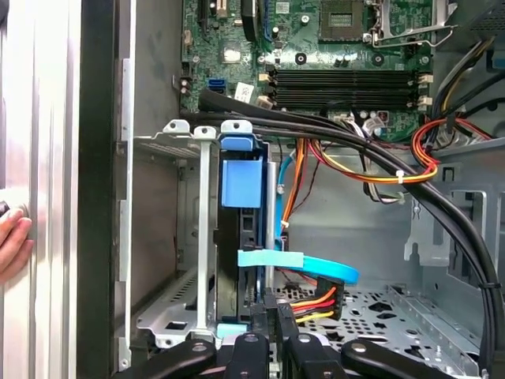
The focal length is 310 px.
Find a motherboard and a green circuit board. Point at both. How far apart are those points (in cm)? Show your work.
Motherboard: pixel (293, 55), depth ≈ 31.0 cm
Green circuit board: pixel (218, 53), depth ≈ 31.6 cm
Offset across the image ≈ 7.6 cm
Depth offset = 31.6 − 31.0 = 0.6 cm
Total distance = √(offset across the image² + depth offset²) = √(7.6² + 0.6²) = 7.6 cm
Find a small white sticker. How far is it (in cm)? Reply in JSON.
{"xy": [245, 90], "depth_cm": 24.4}
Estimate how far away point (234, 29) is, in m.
0.315
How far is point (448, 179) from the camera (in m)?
0.269
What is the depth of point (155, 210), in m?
0.272
